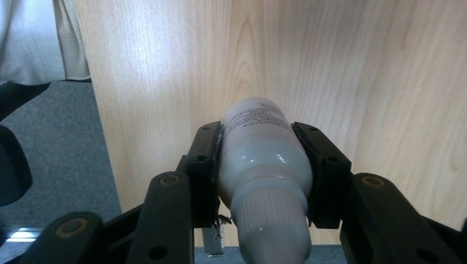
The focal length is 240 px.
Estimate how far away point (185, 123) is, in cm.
21.6
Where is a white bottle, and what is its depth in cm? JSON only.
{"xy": [264, 179], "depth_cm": 6.7}
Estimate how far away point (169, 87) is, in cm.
20.1
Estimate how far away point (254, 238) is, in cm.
5.8
